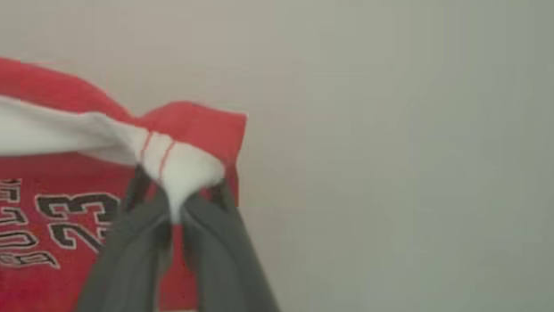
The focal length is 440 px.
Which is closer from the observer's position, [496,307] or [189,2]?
[189,2]

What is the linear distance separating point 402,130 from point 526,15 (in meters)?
0.092

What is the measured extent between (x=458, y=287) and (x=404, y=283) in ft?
0.121

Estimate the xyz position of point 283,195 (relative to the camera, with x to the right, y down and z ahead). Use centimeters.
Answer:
(0.4, 2.8, 32.4)

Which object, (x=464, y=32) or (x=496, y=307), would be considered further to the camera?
(x=496, y=307)

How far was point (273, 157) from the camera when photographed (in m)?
0.311

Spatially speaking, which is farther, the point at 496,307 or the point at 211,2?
the point at 496,307

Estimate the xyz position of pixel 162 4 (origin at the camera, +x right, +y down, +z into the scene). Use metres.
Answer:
(-0.072, -0.098, 0.266)

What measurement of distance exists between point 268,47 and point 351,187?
0.375ft

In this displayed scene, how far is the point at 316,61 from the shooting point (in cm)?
28.1

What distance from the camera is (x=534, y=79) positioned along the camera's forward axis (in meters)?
0.283

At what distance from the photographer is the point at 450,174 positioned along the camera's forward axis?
312 mm

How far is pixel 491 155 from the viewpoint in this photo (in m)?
0.305

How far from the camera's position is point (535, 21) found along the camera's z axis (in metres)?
0.268

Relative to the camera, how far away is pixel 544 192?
1.033ft

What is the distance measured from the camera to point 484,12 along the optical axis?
0.266 meters

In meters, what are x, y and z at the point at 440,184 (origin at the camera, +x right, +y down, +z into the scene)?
(0.107, 0.018, 0.316)

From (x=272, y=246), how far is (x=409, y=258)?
9.8 cm

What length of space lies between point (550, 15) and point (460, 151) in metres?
0.091

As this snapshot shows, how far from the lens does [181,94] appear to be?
292mm

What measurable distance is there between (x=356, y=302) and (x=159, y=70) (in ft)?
0.774
